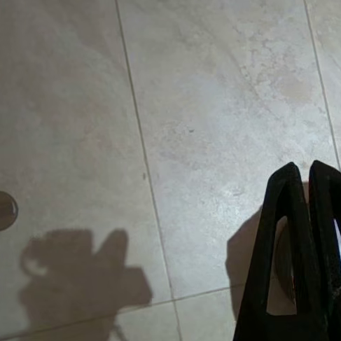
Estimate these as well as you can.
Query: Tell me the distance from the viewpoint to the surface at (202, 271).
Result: ~712mm
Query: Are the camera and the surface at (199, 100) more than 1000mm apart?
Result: no
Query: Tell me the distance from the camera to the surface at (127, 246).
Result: ~718mm
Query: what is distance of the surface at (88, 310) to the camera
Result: ~699mm
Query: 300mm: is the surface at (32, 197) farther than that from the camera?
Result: yes
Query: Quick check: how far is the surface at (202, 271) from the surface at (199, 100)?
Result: ~278mm
